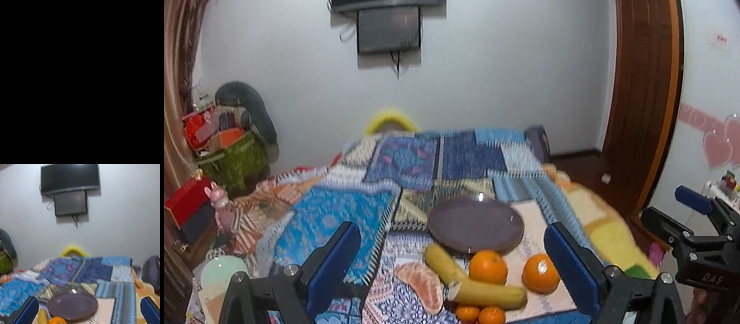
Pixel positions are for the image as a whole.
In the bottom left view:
What's the camera depth reading for the spot at column 159, row 219? -> approx. 136.7 centimeters
Depth to the television at column 70, row 176, please. -> approx. 133.5 centimeters
Estimate the distance between the camera and the purple plate at column 73, row 306. -> approx. 41.4 centimeters
Which is the closer of the two, the spot at column 72, row 189 or the patchwork quilt at column 112, row 271? -> the patchwork quilt at column 112, row 271
So which is further, the spot at column 94, row 216 or the spot at column 14, row 315? -> the spot at column 94, row 216
which one is more distant the spot at column 18, row 314 or the spot at column 89, row 317 -> the spot at column 89, row 317
